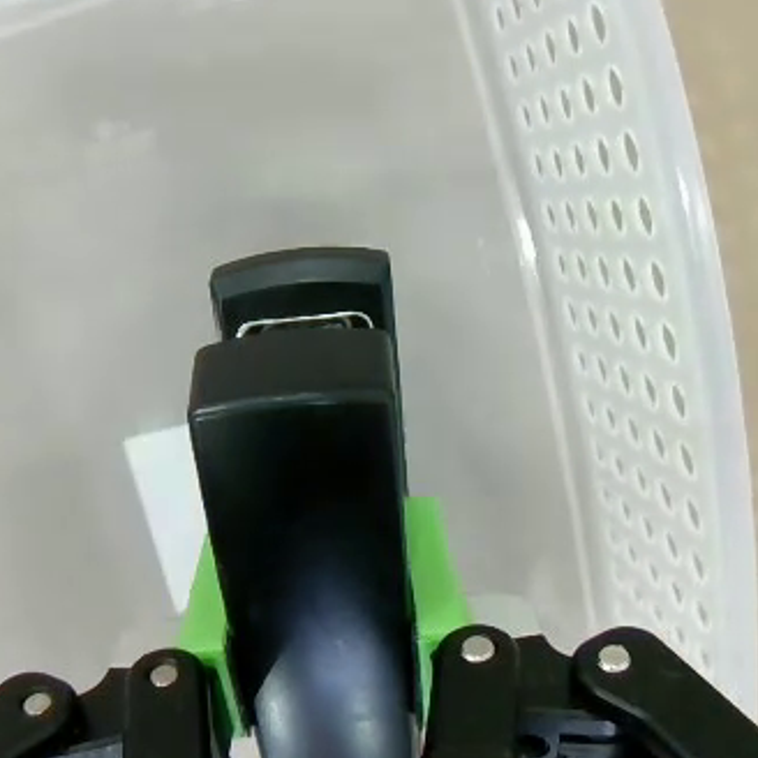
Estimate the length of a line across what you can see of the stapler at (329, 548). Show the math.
Actual span ≈ 2.6 cm
Endpoints: (213, 557), (407, 543)
Span in the image = √((407 − 213)² + (557 − 543)²) = 195 px
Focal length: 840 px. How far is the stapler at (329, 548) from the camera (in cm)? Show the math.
Depth = focal length × actual span ÷ span in the image = 840 × 2.6 ÷ 195 = 11.2 cm
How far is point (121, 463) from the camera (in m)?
0.212
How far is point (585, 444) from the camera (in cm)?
20.2
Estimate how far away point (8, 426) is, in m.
0.211
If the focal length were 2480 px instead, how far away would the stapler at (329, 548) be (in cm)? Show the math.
Depth = focal length × actual span ÷ span in the image = 2480 × 2.6 ÷ 195 = 33.1 cm
